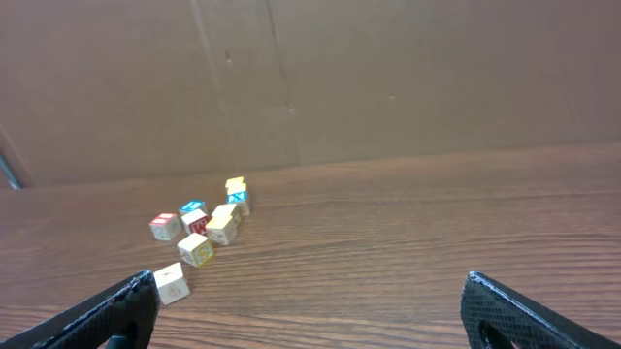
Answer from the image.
Input: If the photo were rotated 360 degrees, which side would the pale wooden cube near column 173, row 290 end up on, right or left?
Output: Left.
Input: Would a gripper nudging the white block near column 165, row 226 straight to the image's closest side edge push it left or right?
Output: Left.
